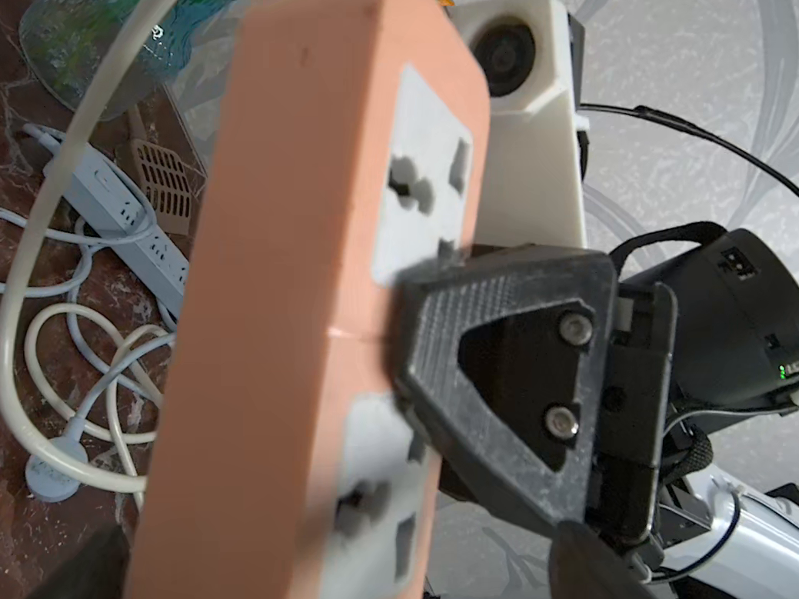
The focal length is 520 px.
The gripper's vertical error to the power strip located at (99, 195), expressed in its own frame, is 7.5 centimetres down.
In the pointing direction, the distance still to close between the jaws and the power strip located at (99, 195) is 37.2 centimetres.
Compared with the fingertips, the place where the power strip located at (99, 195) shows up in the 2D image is higher.
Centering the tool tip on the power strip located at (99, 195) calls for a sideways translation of 21.4 centimetres to the left.
